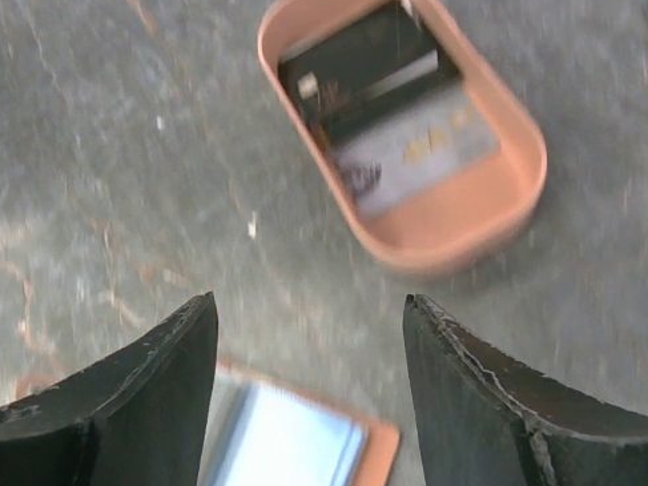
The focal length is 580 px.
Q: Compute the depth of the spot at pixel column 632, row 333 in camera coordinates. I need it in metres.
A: 0.278 m.
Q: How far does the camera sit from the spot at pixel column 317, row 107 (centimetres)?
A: 34.1 cm.
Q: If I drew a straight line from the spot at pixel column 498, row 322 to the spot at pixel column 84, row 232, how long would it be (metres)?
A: 0.267 m.
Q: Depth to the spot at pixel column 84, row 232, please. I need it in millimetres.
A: 380 mm.
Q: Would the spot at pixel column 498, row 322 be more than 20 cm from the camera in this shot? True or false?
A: True.
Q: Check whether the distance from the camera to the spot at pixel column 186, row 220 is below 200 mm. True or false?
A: False.
